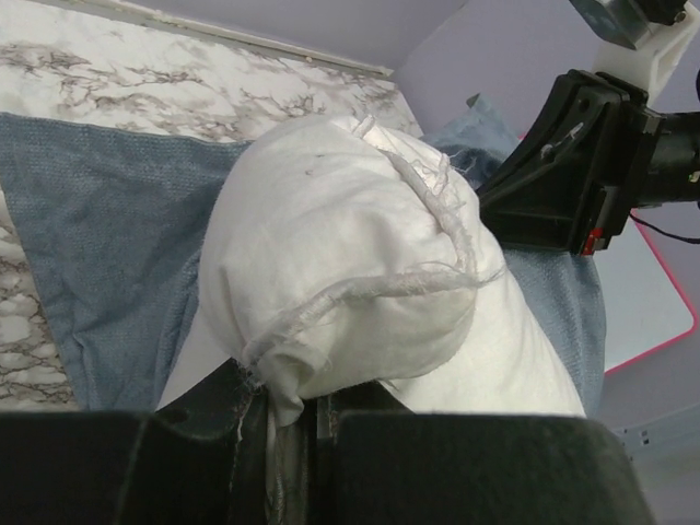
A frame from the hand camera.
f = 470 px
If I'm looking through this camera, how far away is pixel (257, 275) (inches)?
3.6
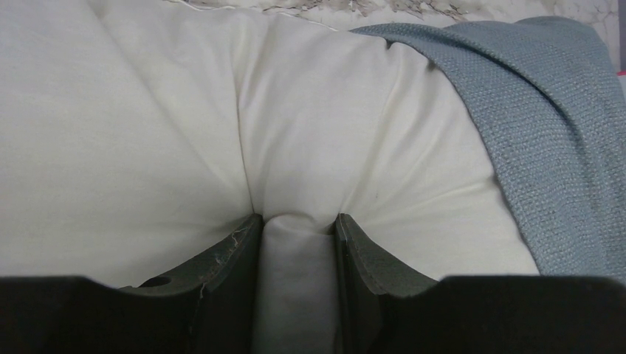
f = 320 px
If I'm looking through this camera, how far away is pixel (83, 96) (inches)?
6.2
